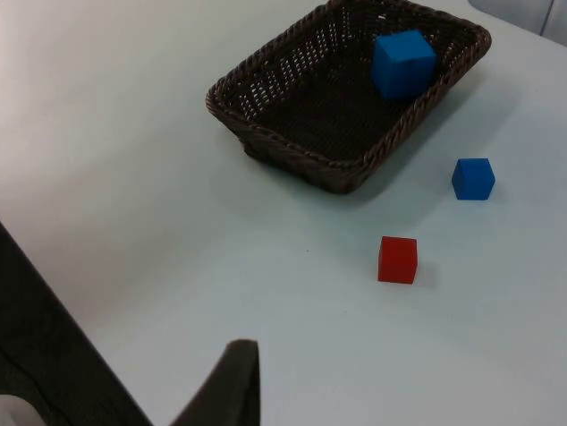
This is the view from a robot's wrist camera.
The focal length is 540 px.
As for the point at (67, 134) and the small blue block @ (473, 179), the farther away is the point at (67, 134).
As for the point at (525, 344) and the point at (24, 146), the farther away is the point at (24, 146).
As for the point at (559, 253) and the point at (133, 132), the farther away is the point at (133, 132).
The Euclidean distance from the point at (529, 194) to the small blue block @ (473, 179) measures 0.068 m.
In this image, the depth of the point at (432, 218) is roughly 0.518 m.
